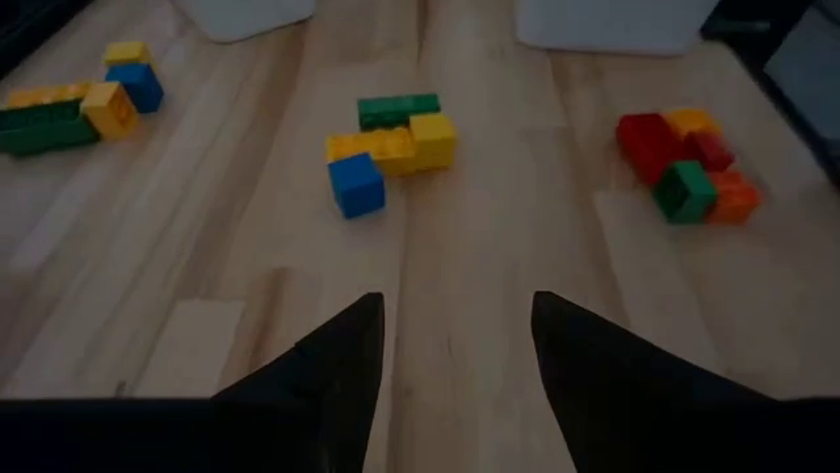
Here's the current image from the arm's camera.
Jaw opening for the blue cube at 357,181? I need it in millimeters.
33 millimeters.
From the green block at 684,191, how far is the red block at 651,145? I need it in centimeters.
5.1 centimeters.
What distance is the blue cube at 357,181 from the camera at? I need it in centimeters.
28.0 centimeters.
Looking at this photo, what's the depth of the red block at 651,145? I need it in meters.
0.318 meters.
